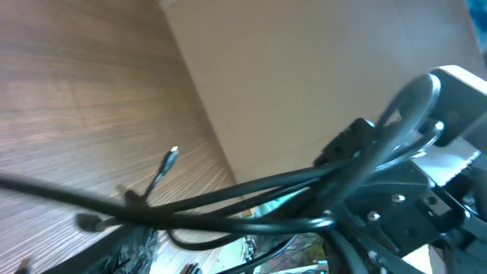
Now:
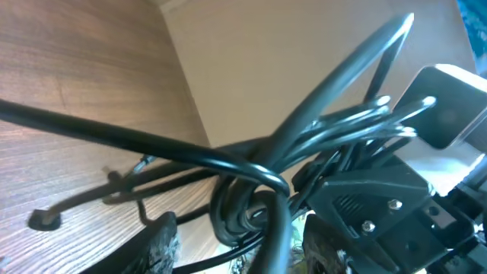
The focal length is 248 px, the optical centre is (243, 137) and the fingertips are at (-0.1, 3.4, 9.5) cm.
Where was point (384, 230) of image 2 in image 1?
[387, 219]
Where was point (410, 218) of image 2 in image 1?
[411, 207]
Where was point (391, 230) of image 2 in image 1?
[393, 218]
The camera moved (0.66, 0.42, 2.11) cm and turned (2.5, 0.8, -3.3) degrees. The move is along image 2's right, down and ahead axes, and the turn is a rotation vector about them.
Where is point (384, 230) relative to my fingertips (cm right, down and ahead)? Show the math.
Match in image 1: (387, 219)
Lens distortion: small
With the camera's turn undone = (387, 219) rotated by (-2.5, -0.8, 3.3) degrees = (379, 239)
Disparity in y = 239 − 230 = 9 px, too small to triangulate
Depth by eye ≈ 16.1 cm
Right of the camera ≈ 9.3 cm
Down from the camera ≈ 6.2 cm
Offset = (right, down, depth) − fingertips = (9.3, 6.2, 16.1) − (-0.1, 3.4, 9.5) = (9.4, 2.8, 6.6) cm
Between the fingers? no
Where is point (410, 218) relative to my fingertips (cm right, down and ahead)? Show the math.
Match in image 1: (411, 207)
Lens distortion: too large to triangulate
Depth by eye ≈ 16.5 cm
Right of the camera ≈ 11.3 cm
Down from the camera ≈ 5.4 cm
Offset = (right, down, depth) − fingertips = (11.3, 5.4, 16.5) − (-0.1, 3.4, 9.5) = (11.4, 2.0, 7.0) cm
Between the fingers? no
